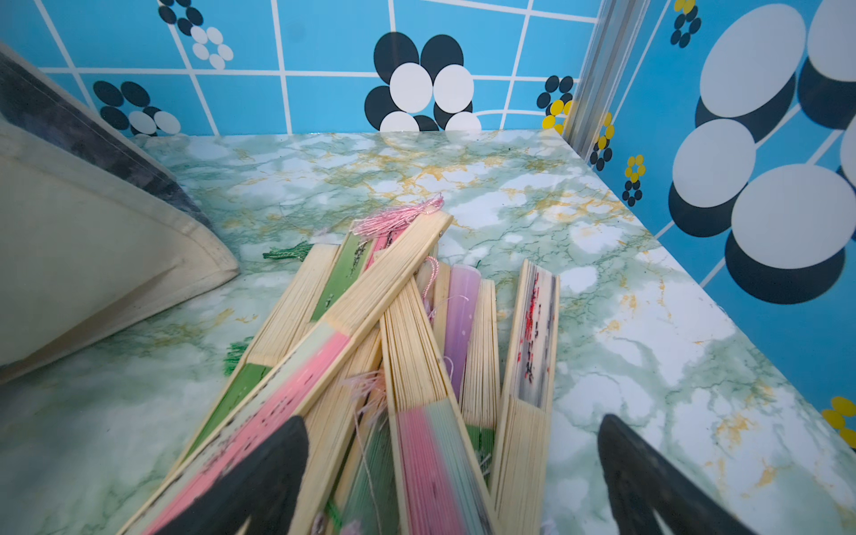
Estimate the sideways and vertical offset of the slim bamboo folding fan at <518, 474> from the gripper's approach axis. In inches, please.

right by 1.5 in / down by 2.7 in

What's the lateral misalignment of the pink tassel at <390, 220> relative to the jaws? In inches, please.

left by 1.8 in

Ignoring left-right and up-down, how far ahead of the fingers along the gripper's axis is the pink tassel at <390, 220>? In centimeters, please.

18.2 cm

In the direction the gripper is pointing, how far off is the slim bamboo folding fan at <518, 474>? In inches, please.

1.1 in

